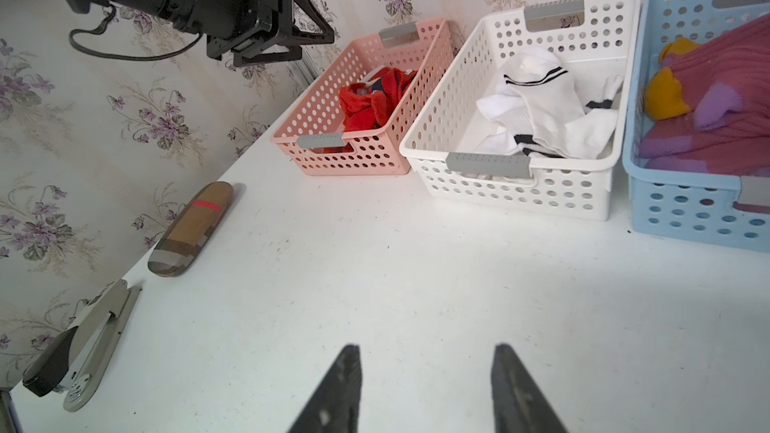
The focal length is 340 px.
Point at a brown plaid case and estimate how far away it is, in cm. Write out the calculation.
Location: (190, 229)
Edges: (177, 218), (208, 239)
Span in pixels = √((208 - 177)² + (239 - 218)²) = 37 px
Actual span ≈ 5.6 cm
Distance from the camera = focal length · actual span / span in pixels = 340 · 5.6 / 37 = 51.5 cm
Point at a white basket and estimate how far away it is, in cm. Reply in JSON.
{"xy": [508, 189], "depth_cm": 33.1}
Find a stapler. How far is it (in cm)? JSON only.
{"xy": [82, 352], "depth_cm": 41.1}
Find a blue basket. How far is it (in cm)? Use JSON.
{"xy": [691, 221], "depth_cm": 25.8}
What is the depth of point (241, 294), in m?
0.420
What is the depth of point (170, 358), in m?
0.392
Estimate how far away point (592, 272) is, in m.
0.290
